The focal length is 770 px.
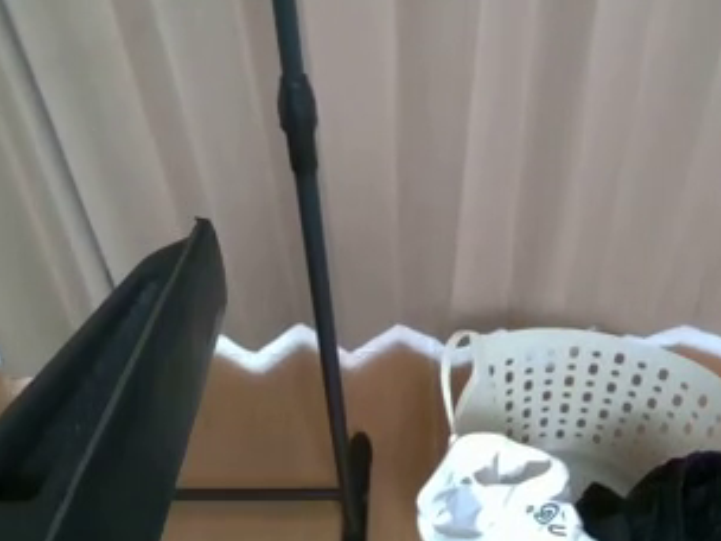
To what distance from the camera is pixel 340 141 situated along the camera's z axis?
1.212m

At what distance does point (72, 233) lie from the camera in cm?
129.0

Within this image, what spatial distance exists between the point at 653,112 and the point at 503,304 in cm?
48.8

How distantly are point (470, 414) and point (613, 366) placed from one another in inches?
9.85

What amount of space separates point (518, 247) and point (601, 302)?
0.726ft

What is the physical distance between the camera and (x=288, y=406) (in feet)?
4.879

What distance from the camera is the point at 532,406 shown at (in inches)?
48.92

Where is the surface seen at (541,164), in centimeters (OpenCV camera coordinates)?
(30.1, -17.3, 123.5)

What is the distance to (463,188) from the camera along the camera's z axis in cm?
125.0

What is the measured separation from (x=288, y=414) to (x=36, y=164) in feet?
2.007

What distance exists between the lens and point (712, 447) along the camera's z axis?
108.4 centimetres

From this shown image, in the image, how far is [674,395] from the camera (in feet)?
3.728

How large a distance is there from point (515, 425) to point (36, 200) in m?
0.838

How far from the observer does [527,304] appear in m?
1.464

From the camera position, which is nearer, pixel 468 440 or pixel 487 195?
pixel 468 440

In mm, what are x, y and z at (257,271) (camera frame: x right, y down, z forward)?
(-178, 2, 1425)

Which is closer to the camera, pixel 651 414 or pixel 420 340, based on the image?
pixel 651 414

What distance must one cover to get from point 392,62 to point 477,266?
1.364 feet

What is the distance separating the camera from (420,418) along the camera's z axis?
1442mm

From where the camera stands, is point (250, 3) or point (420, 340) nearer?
point (250, 3)

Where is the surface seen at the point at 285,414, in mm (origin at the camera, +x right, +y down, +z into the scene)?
(-133, 271, 1473)
